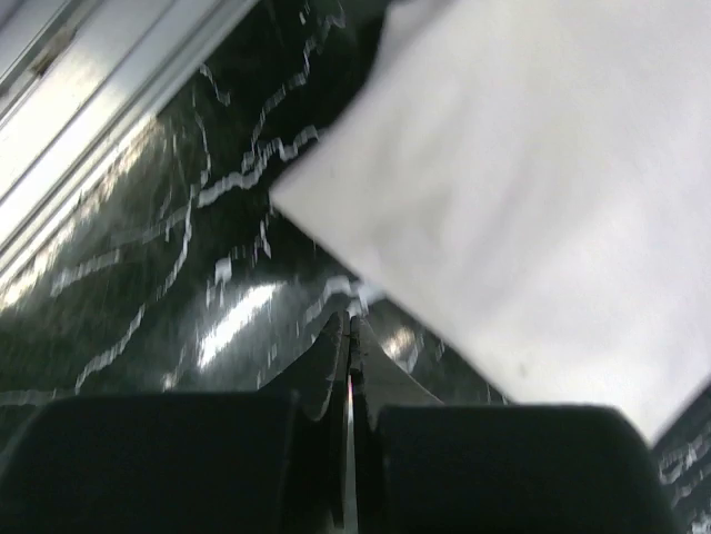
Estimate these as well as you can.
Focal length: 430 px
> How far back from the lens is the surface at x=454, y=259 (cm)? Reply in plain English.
From the viewpoint of this photo, the surface at x=454, y=259 is 18.0 cm away.
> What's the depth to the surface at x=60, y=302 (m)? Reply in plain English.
In this image, the depth of the surface at x=60, y=302 is roughly 0.159 m.
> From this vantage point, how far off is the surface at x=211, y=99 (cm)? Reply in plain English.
The surface at x=211, y=99 sits 14.8 cm from the camera.
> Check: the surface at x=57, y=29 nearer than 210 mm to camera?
yes
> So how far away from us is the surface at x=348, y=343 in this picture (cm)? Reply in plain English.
From the viewpoint of this photo, the surface at x=348, y=343 is 11.5 cm away.
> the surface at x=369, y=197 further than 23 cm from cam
no
